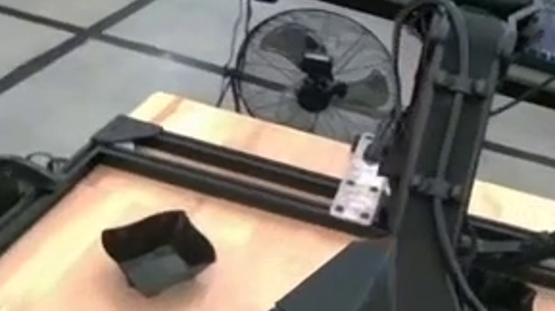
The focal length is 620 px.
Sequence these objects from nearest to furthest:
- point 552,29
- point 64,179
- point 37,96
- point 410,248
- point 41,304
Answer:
point 410,248, point 41,304, point 64,179, point 552,29, point 37,96

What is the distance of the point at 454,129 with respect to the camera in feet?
1.12

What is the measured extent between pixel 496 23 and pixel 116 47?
2.71 m

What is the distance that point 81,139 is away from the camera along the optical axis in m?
2.31

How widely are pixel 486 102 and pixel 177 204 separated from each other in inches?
18.62

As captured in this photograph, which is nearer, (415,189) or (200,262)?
(415,189)

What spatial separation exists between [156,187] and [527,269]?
1.451 feet

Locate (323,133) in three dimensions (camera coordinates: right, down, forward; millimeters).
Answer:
(162, -74, 2096)

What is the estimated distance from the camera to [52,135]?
231.8 cm

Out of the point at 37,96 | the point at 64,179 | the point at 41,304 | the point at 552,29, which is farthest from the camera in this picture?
the point at 37,96

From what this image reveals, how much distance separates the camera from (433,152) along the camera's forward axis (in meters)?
0.34

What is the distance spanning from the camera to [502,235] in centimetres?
73.3

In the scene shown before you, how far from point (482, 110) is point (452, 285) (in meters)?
0.10

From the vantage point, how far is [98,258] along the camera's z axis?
0.68 metres

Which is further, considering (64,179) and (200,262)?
(64,179)

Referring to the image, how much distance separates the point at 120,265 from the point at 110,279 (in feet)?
0.07

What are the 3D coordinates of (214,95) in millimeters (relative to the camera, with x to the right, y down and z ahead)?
(-241, -249, 2659)

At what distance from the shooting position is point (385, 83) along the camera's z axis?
2.04 metres

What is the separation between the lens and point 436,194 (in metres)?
0.34

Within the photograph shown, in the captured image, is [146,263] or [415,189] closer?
[415,189]

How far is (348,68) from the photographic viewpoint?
2028 mm

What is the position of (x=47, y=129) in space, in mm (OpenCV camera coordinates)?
(-765, -92, 2346)

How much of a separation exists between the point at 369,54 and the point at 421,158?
1.70m
